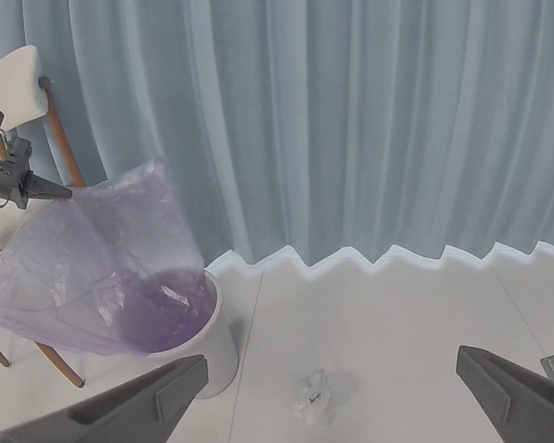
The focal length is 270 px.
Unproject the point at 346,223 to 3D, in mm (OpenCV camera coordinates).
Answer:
(219, 5, 845)

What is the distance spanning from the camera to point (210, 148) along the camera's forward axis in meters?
0.791

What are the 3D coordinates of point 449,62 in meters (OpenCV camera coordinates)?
(0.394, -0.387, 0.508)

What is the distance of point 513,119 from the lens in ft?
1.715

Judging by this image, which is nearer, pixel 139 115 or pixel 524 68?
pixel 524 68

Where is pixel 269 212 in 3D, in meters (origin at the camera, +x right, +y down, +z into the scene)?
(-0.024, -0.027, 0.852)

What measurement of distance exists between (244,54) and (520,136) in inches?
29.59

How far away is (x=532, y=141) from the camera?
537 millimetres

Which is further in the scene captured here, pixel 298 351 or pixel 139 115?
pixel 139 115

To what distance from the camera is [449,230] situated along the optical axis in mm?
734

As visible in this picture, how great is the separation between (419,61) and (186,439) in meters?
1.009

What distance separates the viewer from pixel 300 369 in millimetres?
601

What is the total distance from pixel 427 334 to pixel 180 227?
2.105ft

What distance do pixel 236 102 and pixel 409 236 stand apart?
647 millimetres

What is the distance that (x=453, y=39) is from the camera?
0.474 m

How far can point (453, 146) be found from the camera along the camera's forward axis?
0.594 meters

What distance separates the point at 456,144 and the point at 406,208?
24.8cm

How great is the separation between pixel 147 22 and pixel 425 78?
2.267 feet

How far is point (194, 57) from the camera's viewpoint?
65.2cm

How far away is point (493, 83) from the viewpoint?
493 mm

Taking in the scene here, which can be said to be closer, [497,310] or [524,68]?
[524,68]
